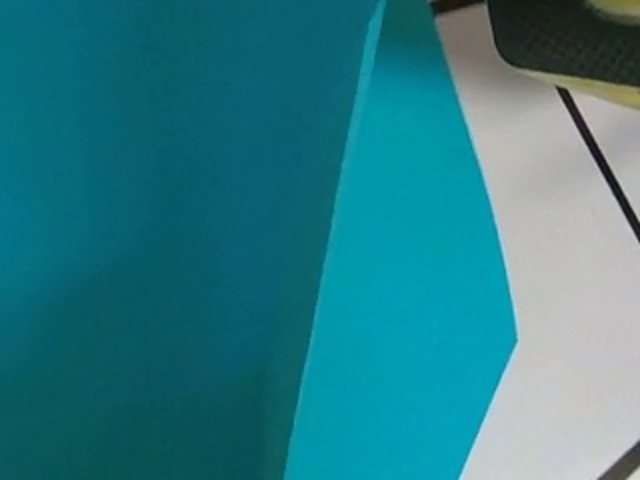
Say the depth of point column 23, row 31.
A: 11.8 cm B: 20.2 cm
A
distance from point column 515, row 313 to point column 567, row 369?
1.6 cm
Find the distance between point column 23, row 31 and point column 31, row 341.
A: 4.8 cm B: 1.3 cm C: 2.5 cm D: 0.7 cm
A
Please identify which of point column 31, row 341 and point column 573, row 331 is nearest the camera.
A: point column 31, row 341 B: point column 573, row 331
A
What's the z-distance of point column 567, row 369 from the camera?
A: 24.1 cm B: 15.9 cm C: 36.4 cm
B
